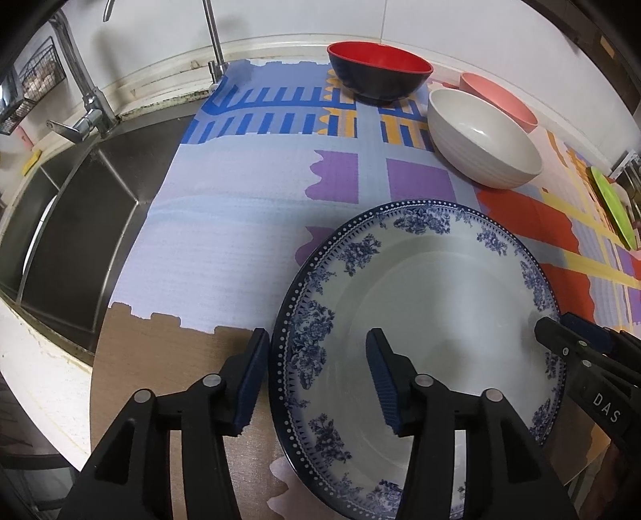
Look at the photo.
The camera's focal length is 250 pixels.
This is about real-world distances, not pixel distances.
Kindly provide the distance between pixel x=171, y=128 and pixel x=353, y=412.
The 3D distance between pixel x=171, y=128 and pixel x=353, y=412 comes to 370 millimeters.
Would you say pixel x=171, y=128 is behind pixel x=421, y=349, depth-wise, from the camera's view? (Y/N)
Y
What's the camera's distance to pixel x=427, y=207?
From the viewpoint of this photo, pixel x=427, y=207 is 147 millimeters away.
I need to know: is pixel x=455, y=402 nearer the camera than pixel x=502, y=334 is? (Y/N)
Y
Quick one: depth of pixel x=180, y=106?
The z-distance from the camera to pixel x=180, y=106 is 270 millimeters.
